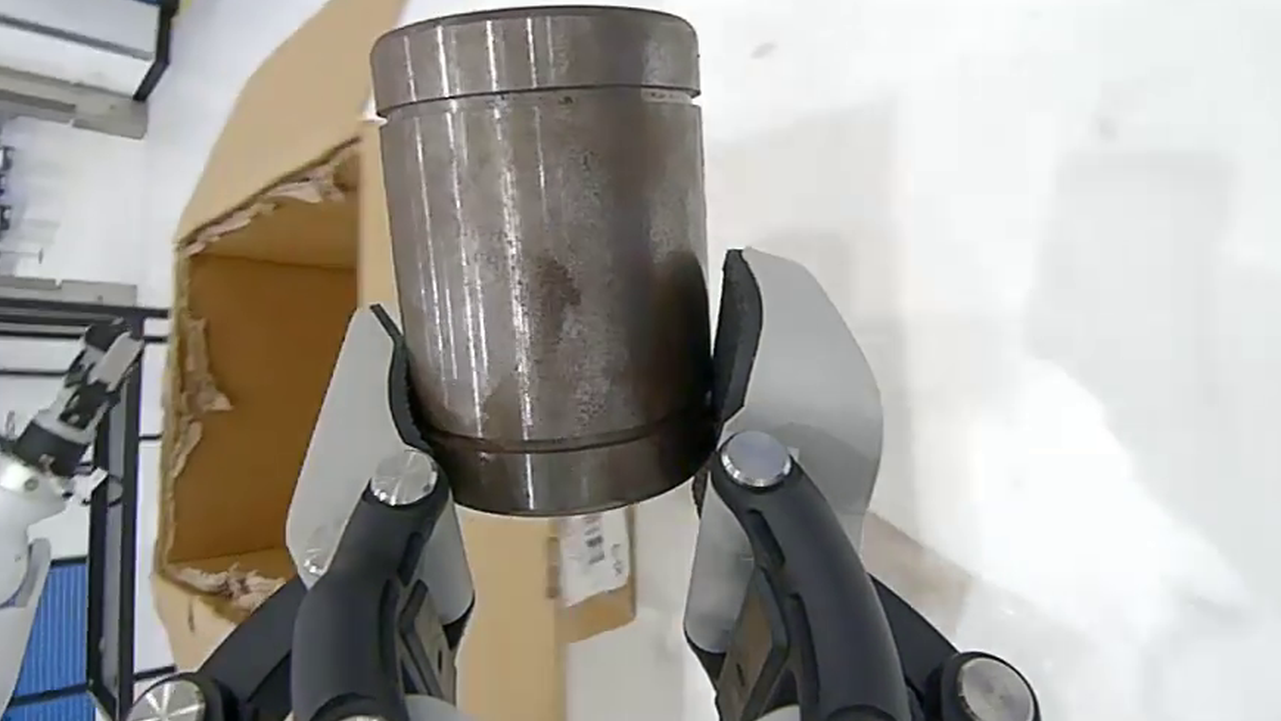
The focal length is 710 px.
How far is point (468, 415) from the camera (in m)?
0.104
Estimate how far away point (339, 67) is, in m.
0.351
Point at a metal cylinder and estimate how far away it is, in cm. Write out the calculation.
Location: (537, 226)
Edge pixels: (530, 8), (577, 513)
Apparent size = √((577 - 530)² + (513 - 8)²) = 507 px
Physical size ≈ 7.1 cm
Distance from the camera = focal length · physical size / apparent size = 710 · 7.1 / 507 = 9.9 cm
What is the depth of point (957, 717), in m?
0.069
